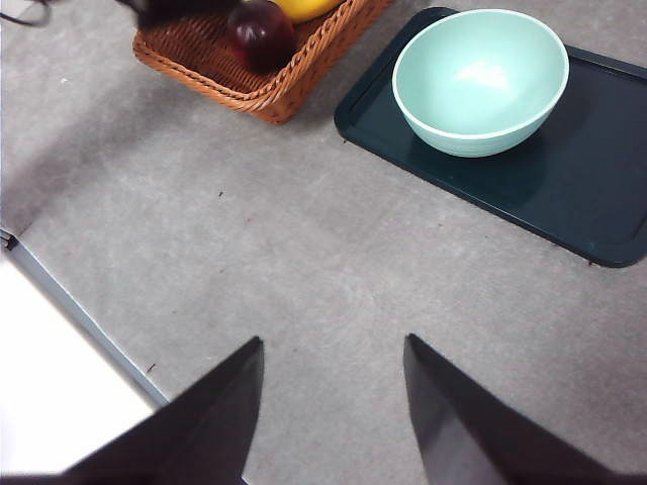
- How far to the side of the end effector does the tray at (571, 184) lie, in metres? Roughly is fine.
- right by 0.17 metres
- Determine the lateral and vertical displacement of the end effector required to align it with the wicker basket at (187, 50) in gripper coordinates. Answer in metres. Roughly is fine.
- left by 0.15 metres, then up by 0.09 metres
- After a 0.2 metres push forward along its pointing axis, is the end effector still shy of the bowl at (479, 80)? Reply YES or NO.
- YES
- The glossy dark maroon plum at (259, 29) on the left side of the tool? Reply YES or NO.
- YES
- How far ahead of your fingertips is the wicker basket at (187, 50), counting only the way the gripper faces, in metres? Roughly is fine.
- approximately 0.41 metres
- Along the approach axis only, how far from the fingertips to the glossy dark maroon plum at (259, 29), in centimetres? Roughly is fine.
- approximately 35 centimetres
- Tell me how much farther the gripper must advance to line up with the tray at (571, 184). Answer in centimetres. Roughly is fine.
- approximately 22 centimetres
